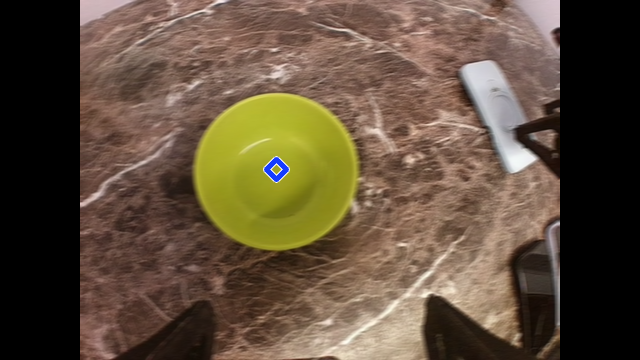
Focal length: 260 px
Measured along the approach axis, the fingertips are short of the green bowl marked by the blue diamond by 132mm.
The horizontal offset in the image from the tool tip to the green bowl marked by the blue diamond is 34mm to the left.
